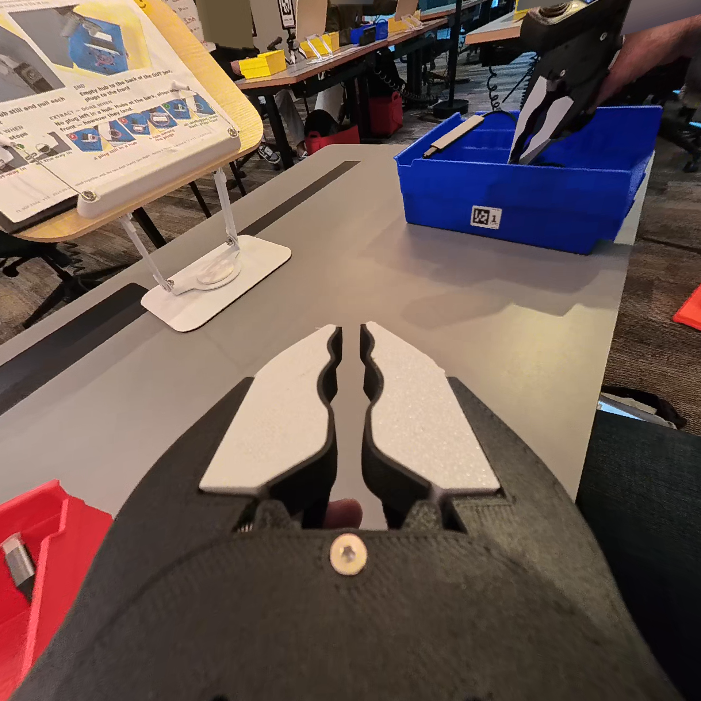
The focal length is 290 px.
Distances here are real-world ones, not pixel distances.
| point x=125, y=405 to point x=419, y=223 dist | 493 mm |
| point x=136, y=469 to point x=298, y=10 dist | 2900 mm |
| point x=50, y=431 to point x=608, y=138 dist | 828 mm |
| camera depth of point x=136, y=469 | 290 mm |
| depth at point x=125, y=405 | 345 mm |
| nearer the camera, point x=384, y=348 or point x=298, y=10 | point x=384, y=348 |
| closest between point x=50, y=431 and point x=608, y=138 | point x=50, y=431 |
